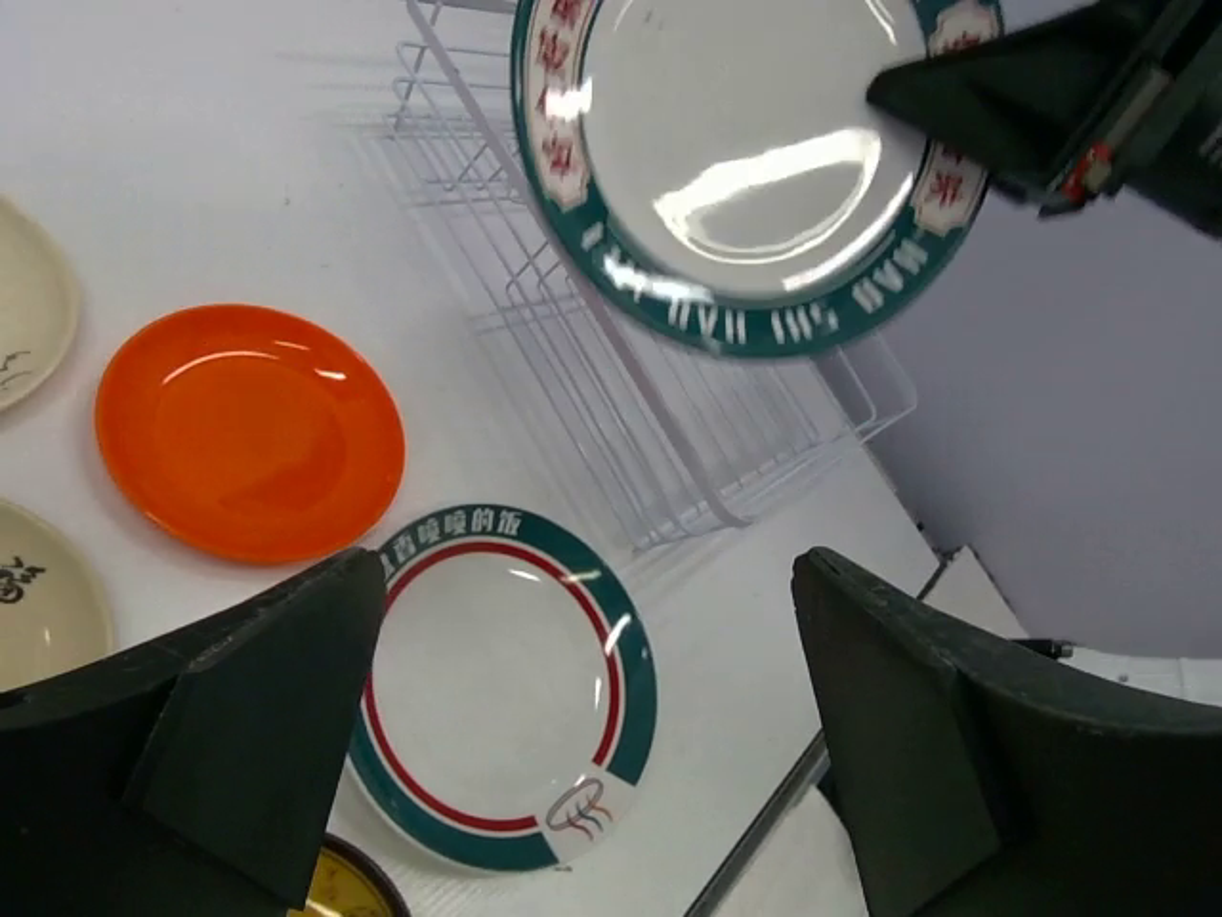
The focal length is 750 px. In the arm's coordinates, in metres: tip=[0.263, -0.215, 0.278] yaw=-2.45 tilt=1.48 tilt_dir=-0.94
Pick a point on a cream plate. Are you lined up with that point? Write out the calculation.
Cream plate: pixel (41, 295)
Spot straight below the gripper: (268, 773)
Gap right in the picture: about -0.158 m
Gap up in the picture: about 0.203 m
Picture right, in the arm's axes = (cos(yaw), sin(yaw)) = (cos(-2.45), sin(-2.45)) = (-0.770, -0.638)
Picture up, in the arm's axes = (-sin(yaw), cos(yaw)) = (0.638, -0.770)
Move = gap right * picture right + gap up * picture up = -0.158 * (-0.770, -0.638) + 0.203 * (0.638, -0.770) = (0.251, -0.056) m
Target = tip + move = (0.263, -0.215) + (0.251, -0.056) = (0.514, -0.271) m
Distance to move = sqrt(0.251^2 + (-0.056)^2) = 0.257 m
Lined up (within 0.02 m)? 0.257 >= 0.02, so no
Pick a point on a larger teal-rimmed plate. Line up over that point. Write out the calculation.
Larger teal-rimmed plate: pixel (520, 577)
Spot straight below the gripper: (268, 773)
Gap right in the picture: about 0.118 m
Gap up in the picture: about 0.125 m
Picture right, in the arm's axes = (cos(yaw), sin(yaw)) = (cos(-2.45), sin(-2.45)) = (-0.770, -0.638)
Picture up, in the arm's axes = (-sin(yaw), cos(yaw)) = (0.638, -0.770)
Move = gap right * picture right + gap up * picture up = 0.118 * (-0.770, -0.638) + 0.125 * (0.638, -0.770) = (-0.011, -0.172) m
Target = tip + move = (0.263, -0.215) + (-0.011, -0.172) = (0.252, -0.387) m
Distance to move = sqrt((-0.011)^2 + (-0.172)^2) = 0.172 m
Lined up before the move (within 0.02 m)? 0.172 >= 0.02, so no
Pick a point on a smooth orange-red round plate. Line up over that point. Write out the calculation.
Smooth orange-red round plate: pixel (252, 434)
Spot straight below the gripper: (268, 773)
Gap right in the picture: about -0.048 m
Gap up in the picture: about 0.165 m
Picture right, in the arm's axes = (cos(yaw), sin(yaw)) = (cos(-2.45), sin(-2.45)) = (-0.770, -0.638)
Picture up, in the arm's axes = (-sin(yaw), cos(yaw)) = (0.638, -0.770)
Move = gap right * picture right + gap up * picture up = -0.048 * (-0.770, -0.638) + 0.165 * (0.638, -0.770) = (0.142, -0.096) m
Target = tip + move = (0.263, -0.215) + (0.142, -0.096) = (0.405, -0.311) m
Distance to move = sqrt(0.142^2 + (-0.096)^2) = 0.171 m
Lined up before the move (within 0.02 m)? 0.171 >= 0.02, so no
